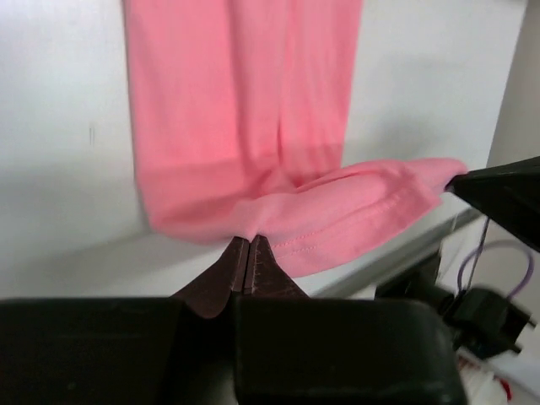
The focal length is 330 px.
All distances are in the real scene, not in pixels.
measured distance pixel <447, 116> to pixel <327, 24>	27 centimeters.
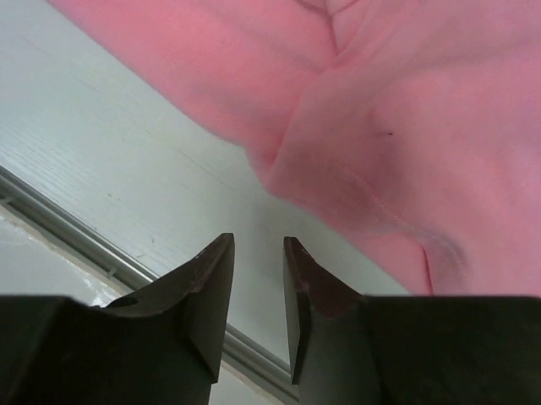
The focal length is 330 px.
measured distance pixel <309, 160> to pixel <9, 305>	13 centimeters.
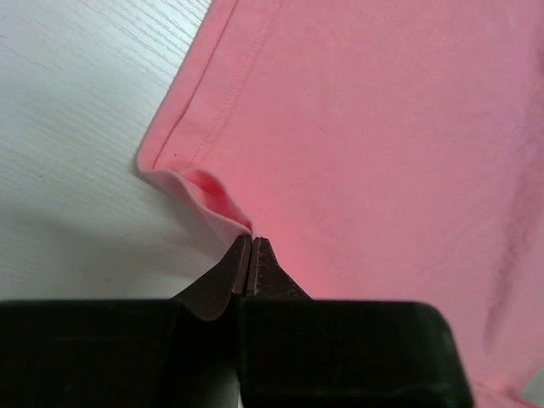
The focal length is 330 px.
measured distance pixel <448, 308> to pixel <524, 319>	16 centimeters.
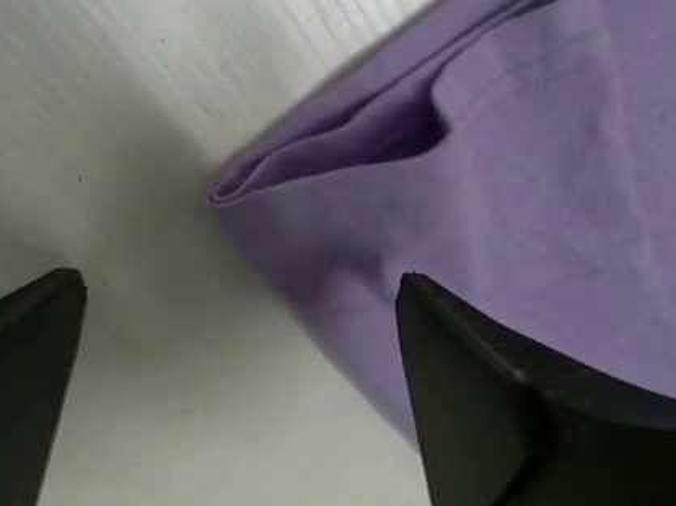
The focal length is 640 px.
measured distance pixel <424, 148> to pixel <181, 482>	12 centimeters.
